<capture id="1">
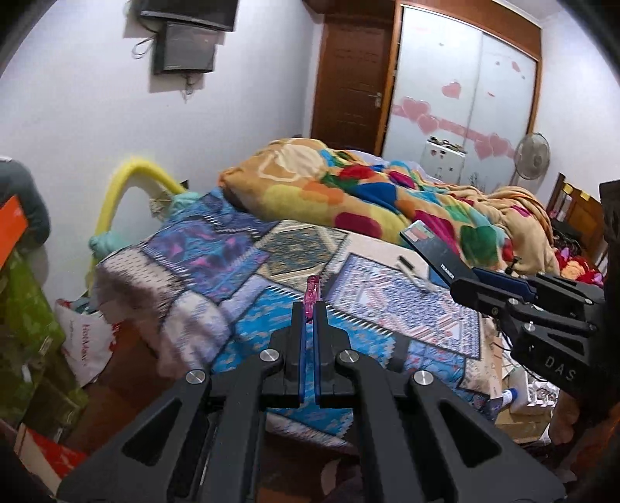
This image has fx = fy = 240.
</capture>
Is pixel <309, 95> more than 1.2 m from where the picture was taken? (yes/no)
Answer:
Yes.
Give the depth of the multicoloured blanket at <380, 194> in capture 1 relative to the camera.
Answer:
About 0.716 m.
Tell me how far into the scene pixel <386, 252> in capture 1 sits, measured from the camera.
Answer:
About 0.558 m.
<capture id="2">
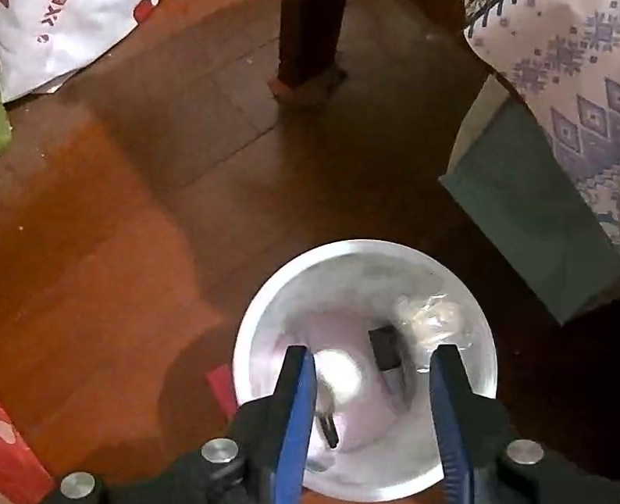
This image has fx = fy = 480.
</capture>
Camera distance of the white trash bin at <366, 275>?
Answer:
About 0.383 m.
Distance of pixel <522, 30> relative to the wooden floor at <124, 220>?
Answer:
About 0.476 m.
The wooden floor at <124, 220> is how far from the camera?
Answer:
About 0.540 m.
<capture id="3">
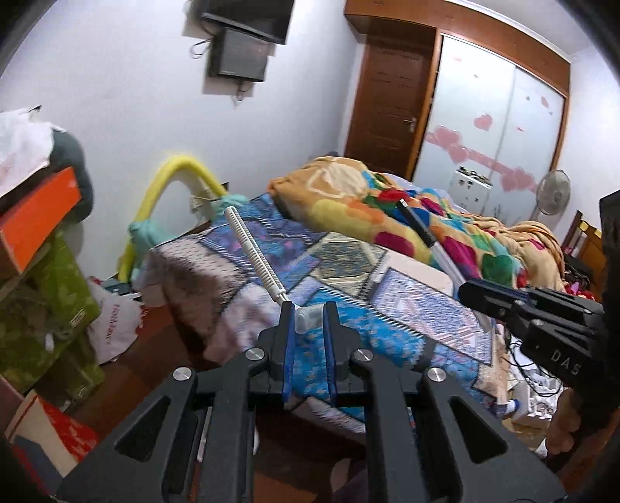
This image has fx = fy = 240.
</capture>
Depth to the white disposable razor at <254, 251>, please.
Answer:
About 0.155 m.
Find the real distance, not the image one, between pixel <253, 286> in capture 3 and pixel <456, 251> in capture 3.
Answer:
About 0.624 m.
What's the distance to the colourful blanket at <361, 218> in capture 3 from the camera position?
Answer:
About 0.746 m.
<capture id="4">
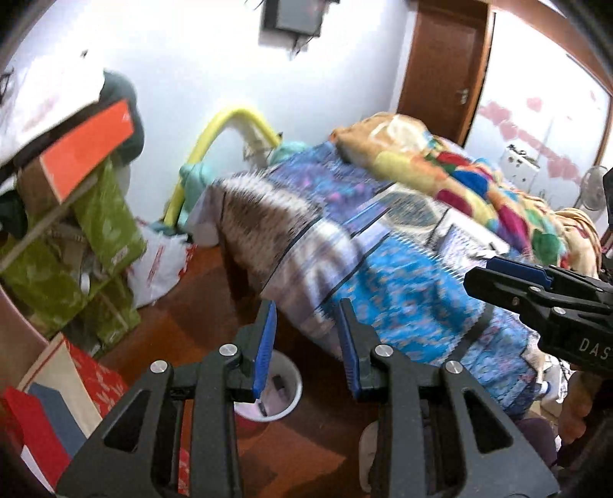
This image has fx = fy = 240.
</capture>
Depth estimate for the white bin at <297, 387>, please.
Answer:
About 0.475 m.
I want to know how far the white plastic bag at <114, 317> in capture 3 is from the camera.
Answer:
About 0.624 m.
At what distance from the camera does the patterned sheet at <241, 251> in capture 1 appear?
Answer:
About 0.500 m.
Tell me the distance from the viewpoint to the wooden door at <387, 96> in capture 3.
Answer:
About 2.382 m.
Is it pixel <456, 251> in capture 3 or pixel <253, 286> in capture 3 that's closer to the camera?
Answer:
Pixel <253, 286> in capture 3.
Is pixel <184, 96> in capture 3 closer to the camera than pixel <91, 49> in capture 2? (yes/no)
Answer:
No.
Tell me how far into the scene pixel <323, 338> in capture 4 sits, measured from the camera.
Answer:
About 0.437 m.
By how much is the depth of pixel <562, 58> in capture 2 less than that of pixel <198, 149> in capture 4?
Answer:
0.753 m.
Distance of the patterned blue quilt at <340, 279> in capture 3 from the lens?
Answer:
About 0.544 m.
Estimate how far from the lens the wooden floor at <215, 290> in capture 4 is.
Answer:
About 0.855 m.
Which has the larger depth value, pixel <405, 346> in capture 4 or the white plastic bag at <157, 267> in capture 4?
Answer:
The white plastic bag at <157, 267> in capture 4.
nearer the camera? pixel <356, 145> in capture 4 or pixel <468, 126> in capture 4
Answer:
Pixel <356, 145> in capture 4.
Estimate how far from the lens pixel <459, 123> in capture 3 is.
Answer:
About 1.699 m.
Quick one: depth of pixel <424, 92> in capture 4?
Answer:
About 2.155 m.
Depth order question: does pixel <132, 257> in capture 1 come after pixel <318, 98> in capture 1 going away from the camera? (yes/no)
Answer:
No.
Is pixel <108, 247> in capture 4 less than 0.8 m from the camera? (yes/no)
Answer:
Yes.
